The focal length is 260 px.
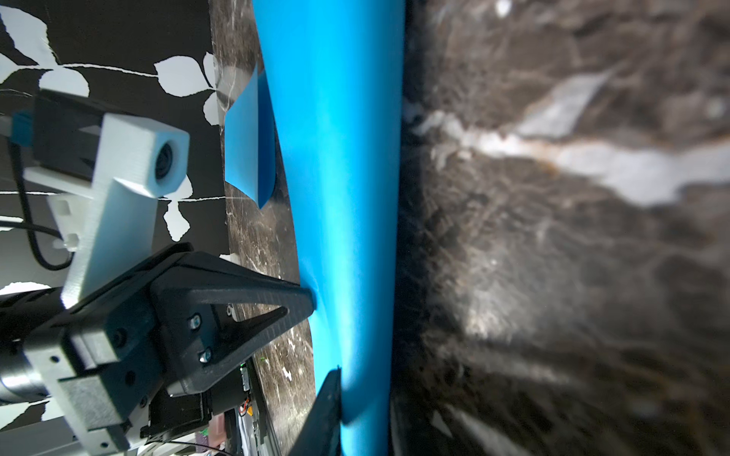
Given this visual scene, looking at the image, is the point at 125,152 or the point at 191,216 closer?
the point at 125,152

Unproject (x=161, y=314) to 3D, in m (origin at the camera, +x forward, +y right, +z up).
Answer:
(0.115, -0.090, -0.034)

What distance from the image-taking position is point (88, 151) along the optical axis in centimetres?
9.9

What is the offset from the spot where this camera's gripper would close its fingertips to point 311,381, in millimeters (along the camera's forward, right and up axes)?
(82, -35, -45)

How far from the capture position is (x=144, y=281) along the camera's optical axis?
11.5 cm

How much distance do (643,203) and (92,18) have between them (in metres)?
0.757

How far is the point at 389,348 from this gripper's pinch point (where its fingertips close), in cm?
2.3

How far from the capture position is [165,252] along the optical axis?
14.3 centimetres

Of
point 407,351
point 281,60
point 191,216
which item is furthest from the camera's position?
point 191,216

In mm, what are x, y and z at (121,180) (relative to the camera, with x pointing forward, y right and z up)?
(104, -97, 20)

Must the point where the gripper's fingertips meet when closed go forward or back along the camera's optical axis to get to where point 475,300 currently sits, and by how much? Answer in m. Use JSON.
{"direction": "back", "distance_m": 0.030}

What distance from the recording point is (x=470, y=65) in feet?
0.200

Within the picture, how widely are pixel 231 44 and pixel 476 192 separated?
1.285 feet

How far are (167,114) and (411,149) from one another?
662 millimetres

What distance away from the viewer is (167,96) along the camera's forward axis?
534 mm

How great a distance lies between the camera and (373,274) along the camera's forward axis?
7.3cm

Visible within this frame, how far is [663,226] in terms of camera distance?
0.125 ft

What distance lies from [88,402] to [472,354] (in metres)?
0.135

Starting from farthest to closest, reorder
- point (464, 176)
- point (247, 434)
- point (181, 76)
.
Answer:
point (181, 76) → point (247, 434) → point (464, 176)

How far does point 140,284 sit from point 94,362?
0.030m

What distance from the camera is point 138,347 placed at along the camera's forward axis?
0.358 feet

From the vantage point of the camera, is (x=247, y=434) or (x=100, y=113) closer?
(x=100, y=113)

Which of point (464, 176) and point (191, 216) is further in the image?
point (191, 216)

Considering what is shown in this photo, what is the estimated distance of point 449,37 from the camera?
0.065m

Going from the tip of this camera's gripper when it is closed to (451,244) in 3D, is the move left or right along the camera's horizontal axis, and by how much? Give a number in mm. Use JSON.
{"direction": "right", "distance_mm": 24}

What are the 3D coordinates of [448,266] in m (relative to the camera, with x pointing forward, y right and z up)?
(0.072, 0.025, -0.009)

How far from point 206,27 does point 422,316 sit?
0.717 meters
